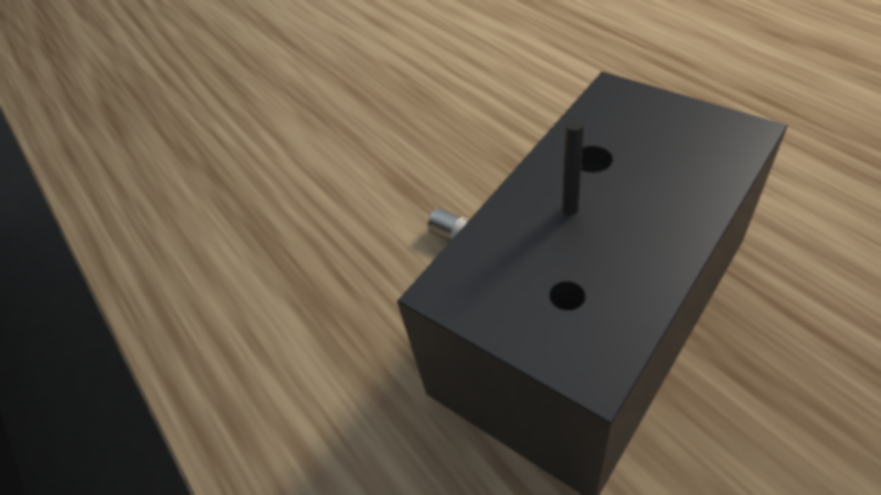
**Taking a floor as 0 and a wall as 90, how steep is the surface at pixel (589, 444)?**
Approx. 90 deg.

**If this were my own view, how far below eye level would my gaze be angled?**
Approx. 50 deg.

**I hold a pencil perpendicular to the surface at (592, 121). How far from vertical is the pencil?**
Approx. 0 deg.

